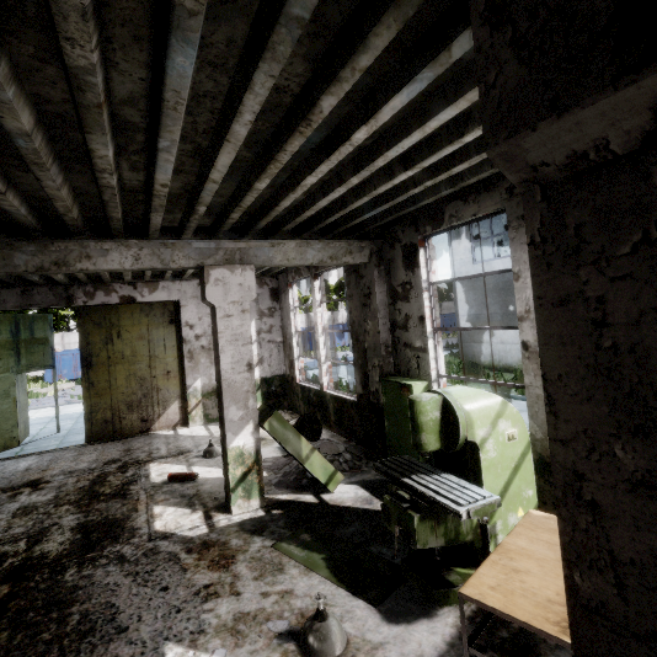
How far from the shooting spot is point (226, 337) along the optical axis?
6.24 m

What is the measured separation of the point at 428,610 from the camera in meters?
4.11

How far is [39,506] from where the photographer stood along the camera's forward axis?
7021 mm

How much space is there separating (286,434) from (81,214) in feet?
14.5

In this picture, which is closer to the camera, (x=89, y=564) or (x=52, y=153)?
(x=52, y=153)

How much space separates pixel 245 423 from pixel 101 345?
7.12m

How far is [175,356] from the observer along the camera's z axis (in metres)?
12.0

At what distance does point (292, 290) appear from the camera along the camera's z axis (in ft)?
40.6

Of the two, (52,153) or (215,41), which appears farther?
(52,153)

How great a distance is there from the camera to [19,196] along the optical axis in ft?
13.6

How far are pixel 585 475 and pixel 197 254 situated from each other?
19.3 ft

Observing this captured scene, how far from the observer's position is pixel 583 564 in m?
1.25

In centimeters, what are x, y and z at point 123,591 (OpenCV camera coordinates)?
(-239, 303, 461)

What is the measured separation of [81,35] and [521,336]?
204 inches

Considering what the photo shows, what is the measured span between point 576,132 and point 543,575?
347 centimetres

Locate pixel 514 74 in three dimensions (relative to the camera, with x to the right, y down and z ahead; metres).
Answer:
(0.52, -0.71, 1.10)

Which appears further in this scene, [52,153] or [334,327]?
[334,327]

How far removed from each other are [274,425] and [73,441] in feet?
29.2

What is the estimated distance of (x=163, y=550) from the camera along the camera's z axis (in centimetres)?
540

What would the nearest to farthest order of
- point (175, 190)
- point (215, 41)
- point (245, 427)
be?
point (215, 41)
point (175, 190)
point (245, 427)

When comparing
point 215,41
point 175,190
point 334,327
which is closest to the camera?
point 215,41

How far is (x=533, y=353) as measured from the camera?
16.5 feet

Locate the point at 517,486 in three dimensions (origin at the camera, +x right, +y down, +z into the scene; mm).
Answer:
(2071, 1732, 4625)
